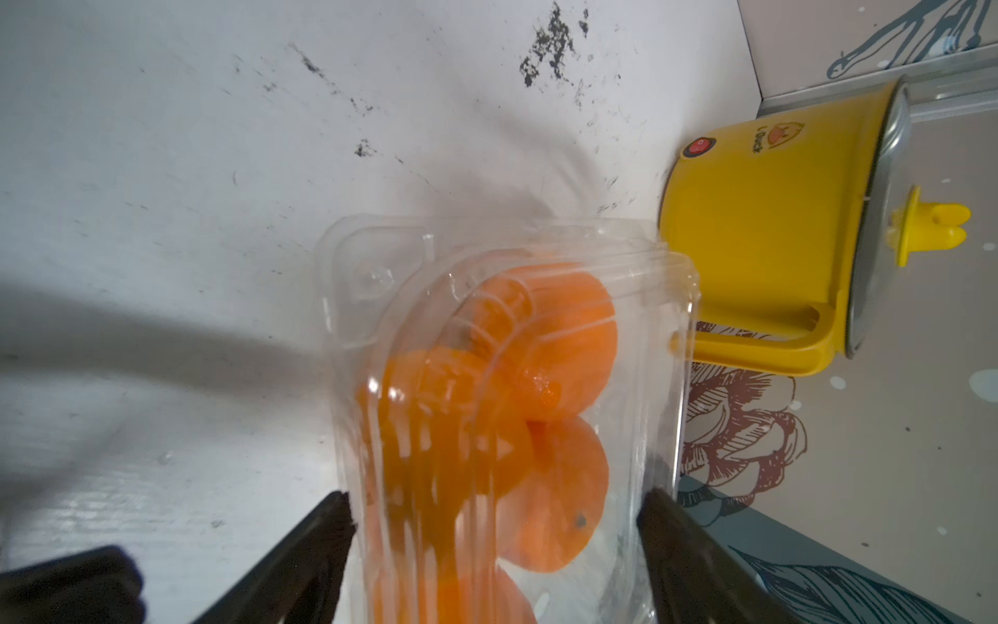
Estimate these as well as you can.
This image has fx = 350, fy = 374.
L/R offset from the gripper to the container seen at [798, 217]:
right: 7.1 inches
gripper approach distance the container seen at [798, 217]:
5.9 inches
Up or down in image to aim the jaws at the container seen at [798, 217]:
up
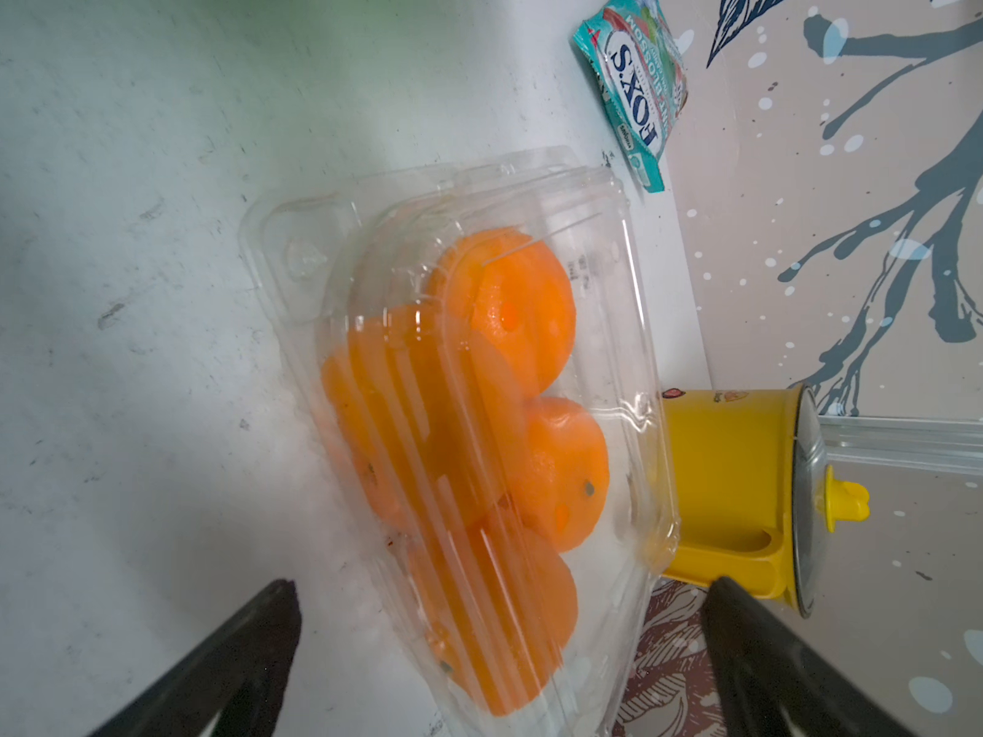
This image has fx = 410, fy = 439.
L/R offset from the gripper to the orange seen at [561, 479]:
right: 1.0 inches
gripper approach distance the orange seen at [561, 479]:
3.0 inches
